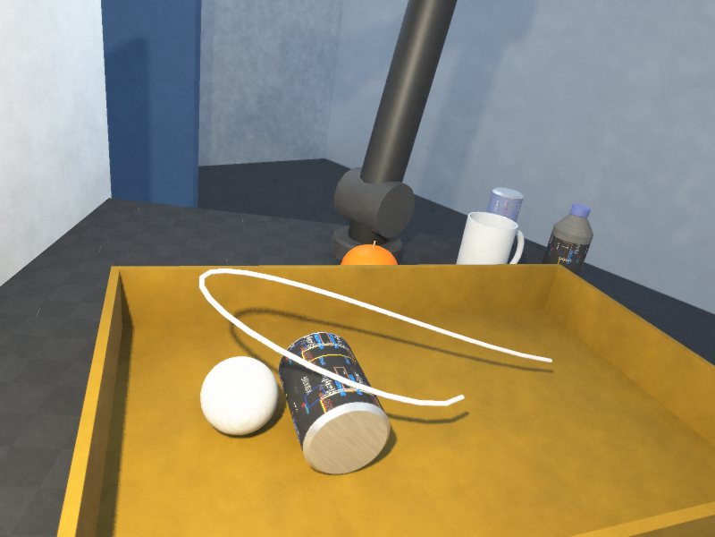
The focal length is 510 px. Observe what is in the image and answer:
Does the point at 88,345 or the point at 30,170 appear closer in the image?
the point at 88,345

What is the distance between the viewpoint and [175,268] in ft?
1.849

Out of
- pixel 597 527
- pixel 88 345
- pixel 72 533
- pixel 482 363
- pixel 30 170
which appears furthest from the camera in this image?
pixel 30 170

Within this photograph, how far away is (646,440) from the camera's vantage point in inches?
20.74

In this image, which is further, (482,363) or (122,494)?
(482,363)

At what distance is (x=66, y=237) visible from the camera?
0.763 m

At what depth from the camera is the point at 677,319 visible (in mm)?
2484

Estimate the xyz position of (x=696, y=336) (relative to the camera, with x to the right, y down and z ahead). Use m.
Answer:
(1.551, 0.313, 2.336)

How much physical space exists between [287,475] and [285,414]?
7.3cm

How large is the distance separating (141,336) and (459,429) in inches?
13.91

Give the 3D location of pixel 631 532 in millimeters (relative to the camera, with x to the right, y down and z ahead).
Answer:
(175, 169, 327)

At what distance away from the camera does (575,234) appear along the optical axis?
2.740ft

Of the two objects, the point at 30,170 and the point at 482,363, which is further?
the point at 30,170

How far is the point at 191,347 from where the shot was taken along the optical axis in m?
0.556

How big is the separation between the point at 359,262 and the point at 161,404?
307 millimetres

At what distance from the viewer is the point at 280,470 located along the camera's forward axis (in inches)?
16.60

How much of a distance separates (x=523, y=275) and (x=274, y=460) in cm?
45.5

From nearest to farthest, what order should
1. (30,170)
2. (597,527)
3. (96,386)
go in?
(96,386) < (597,527) < (30,170)

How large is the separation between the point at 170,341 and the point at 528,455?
1.271 feet

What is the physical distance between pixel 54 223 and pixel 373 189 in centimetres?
46.7

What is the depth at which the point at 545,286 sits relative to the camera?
29.73 inches

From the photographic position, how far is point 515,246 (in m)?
1.026

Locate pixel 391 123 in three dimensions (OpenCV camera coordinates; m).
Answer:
(0.051, -0.215, 0.761)
